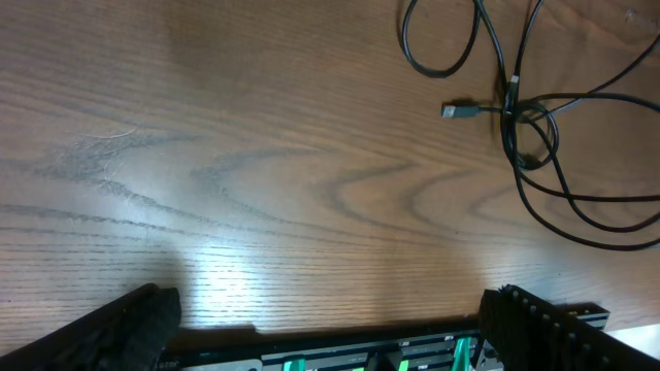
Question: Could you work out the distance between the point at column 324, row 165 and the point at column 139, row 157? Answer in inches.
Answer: around 6.2 in

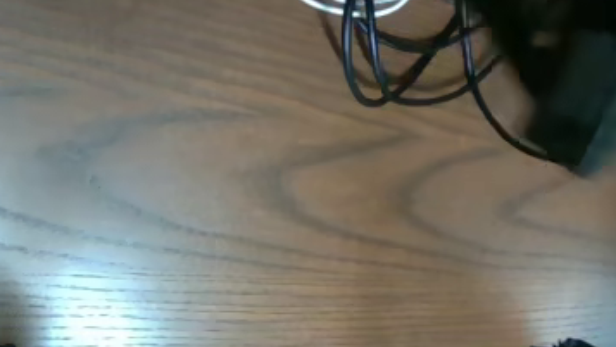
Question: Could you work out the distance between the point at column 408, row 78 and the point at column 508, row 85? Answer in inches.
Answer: around 3.2 in

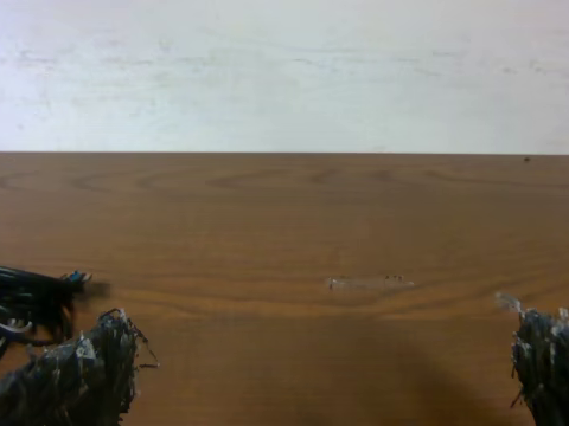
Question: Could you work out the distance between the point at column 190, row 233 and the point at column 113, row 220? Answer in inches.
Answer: around 4.0 in

